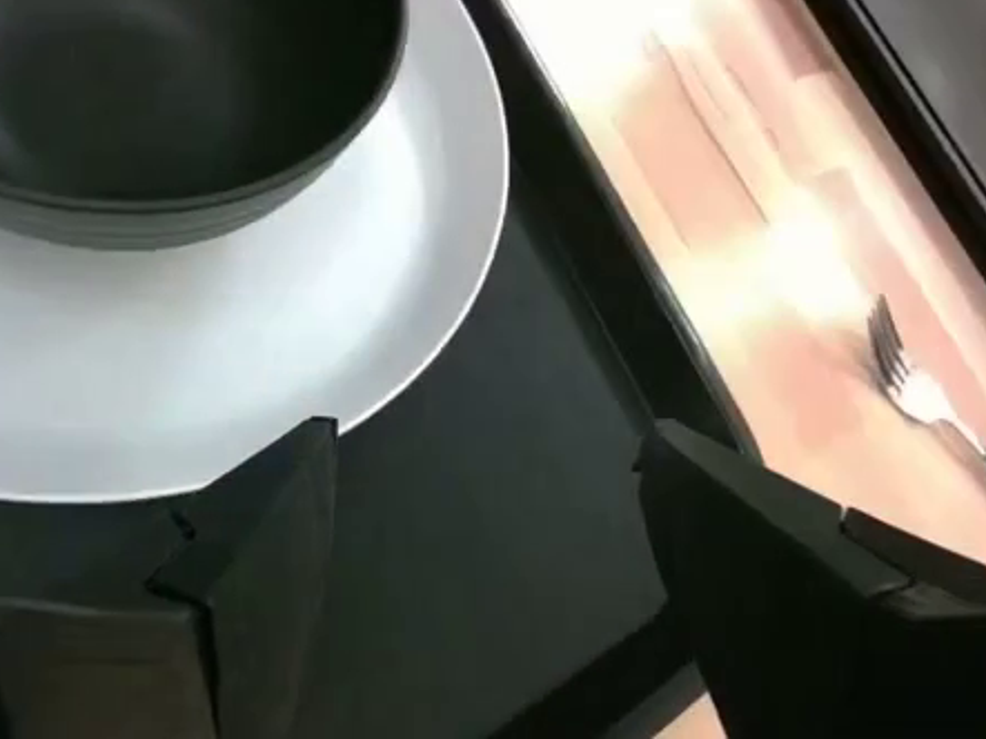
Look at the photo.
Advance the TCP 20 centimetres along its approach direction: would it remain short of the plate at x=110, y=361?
no

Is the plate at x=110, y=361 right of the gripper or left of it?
The side of the gripper that the plate at x=110, y=361 is on is the left.

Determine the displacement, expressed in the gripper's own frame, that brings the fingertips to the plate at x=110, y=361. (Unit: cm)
The TCP reaches the plate at x=110, y=361 after a tool-frame translation of 10.8 centimetres to the left, 2.7 centimetres down and 10.4 centimetres forward.

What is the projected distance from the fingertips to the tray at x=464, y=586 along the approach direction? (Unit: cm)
The fingertips would draw level with the tray at x=464, y=586 after a forward move of 9.8 centimetres.

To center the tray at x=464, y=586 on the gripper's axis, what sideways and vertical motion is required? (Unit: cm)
Aligning the claw with the tray at x=464, y=586 in the gripper frame takes 0.2 centimetres to the left and 10.4 centimetres down.

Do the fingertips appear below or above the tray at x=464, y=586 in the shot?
The fingertips appear above the tray at x=464, y=586 in the shot.

